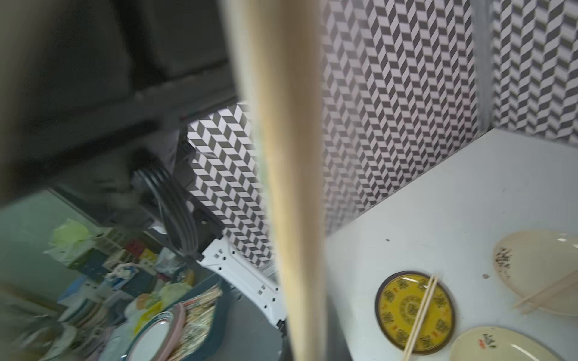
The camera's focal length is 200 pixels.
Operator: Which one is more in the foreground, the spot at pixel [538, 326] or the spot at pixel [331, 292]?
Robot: spot at pixel [538, 326]
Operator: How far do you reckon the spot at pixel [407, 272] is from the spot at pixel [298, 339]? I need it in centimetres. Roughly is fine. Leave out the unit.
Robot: 48
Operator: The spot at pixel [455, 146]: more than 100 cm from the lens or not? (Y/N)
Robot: N
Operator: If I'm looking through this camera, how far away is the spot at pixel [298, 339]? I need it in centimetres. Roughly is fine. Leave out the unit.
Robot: 6
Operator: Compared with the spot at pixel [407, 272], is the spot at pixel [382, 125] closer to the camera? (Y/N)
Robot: N
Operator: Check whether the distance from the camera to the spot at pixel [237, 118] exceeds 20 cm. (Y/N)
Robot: Y
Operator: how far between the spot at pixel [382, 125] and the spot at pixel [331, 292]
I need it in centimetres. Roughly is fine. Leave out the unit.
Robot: 46
